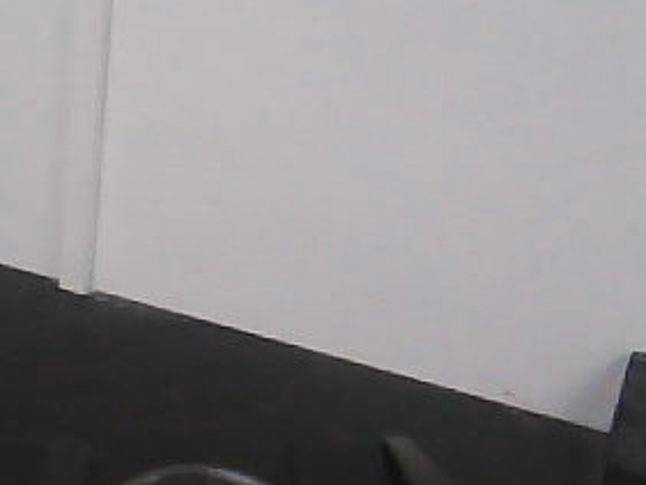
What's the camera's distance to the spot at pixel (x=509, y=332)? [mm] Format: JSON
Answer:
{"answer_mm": 860}
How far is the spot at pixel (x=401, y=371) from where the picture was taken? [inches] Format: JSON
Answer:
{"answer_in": 35.2}
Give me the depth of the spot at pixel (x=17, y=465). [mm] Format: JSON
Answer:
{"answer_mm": 104}
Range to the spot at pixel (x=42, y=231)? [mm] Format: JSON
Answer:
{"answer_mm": 951}
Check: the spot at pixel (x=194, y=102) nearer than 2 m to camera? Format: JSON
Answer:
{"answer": true}
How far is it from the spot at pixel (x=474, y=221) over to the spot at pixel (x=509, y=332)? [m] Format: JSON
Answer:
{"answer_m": 0.088}
